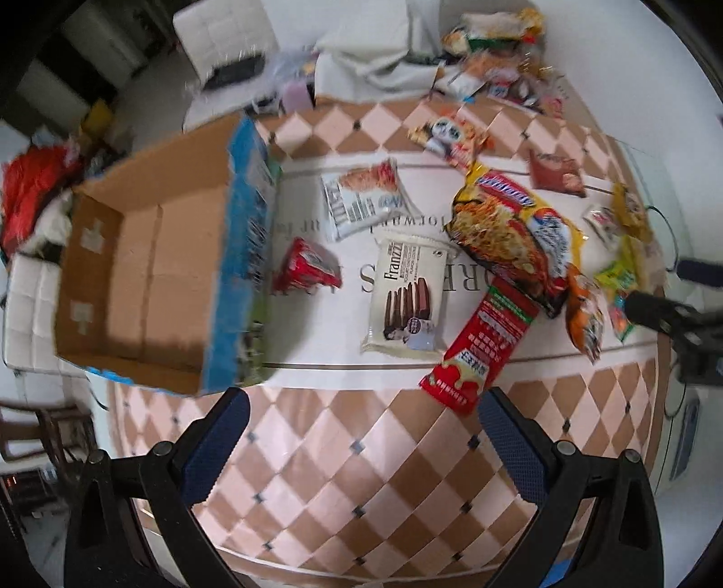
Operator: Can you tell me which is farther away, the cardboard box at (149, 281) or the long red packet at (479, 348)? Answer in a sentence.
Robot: Between the long red packet at (479, 348) and the cardboard box at (149, 281), the one that lies farther from the camera is the cardboard box.
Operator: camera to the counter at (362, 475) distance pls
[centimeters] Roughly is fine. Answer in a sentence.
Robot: Measured from the camera, the counter at (362, 475) is 24 cm away.
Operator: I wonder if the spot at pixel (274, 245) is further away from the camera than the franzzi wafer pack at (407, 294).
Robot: Yes.
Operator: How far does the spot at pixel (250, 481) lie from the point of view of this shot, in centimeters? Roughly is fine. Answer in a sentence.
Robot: The spot at pixel (250, 481) has a depth from the camera of 25 cm.
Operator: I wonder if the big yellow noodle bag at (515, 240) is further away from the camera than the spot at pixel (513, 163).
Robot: No.
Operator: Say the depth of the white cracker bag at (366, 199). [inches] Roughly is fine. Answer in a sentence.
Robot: The range from the camera to the white cracker bag at (366, 199) is 10 in.
